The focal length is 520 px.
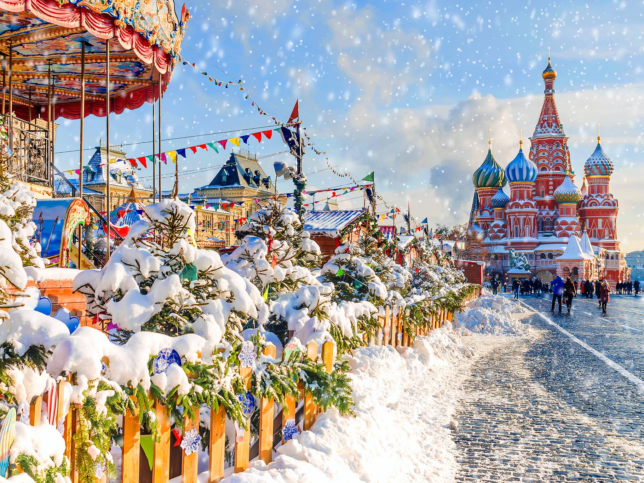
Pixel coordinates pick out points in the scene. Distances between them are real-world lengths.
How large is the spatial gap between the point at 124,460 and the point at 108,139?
21.9ft

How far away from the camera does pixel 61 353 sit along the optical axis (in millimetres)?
2557

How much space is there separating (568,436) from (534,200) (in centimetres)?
7028

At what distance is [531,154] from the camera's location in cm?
7178

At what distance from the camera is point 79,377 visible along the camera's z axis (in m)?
2.56

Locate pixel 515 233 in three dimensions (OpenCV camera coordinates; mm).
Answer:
(25953, -1041, 69667)

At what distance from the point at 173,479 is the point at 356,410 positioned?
6.55 ft

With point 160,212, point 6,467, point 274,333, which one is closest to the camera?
point 6,467

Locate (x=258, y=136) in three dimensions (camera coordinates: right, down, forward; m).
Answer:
(-1.56, -2.58, 12.93)

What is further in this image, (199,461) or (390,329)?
(390,329)

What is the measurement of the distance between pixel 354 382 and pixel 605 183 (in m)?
78.5

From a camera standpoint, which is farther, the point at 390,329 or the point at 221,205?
the point at 221,205

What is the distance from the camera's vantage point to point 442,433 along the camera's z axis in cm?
555

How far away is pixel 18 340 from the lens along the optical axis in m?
2.53

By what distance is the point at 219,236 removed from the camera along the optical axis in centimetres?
4732

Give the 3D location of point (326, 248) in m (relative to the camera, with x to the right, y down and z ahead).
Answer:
(0.14, 0.25, 18.05)

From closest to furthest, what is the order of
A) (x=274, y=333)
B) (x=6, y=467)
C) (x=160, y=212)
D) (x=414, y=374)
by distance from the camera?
(x=6, y=467) → (x=160, y=212) → (x=274, y=333) → (x=414, y=374)

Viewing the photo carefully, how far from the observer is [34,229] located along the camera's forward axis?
21.2 feet

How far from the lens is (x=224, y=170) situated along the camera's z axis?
60497mm

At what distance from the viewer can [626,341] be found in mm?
12843

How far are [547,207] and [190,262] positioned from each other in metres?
74.0

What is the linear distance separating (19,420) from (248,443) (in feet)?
5.60

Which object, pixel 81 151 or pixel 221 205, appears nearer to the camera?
pixel 81 151
